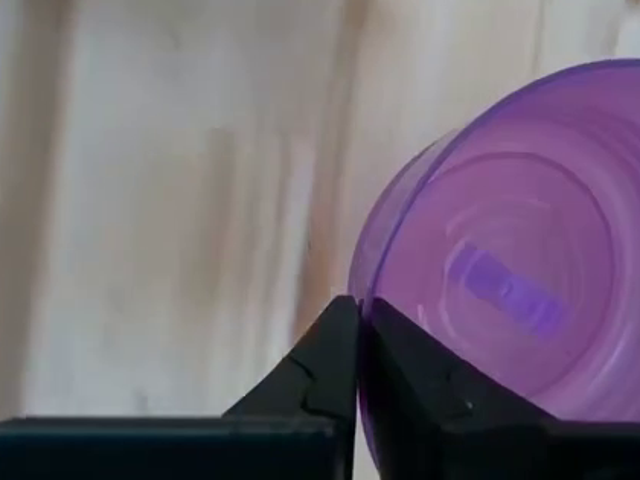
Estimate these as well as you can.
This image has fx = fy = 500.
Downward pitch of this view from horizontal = 71°
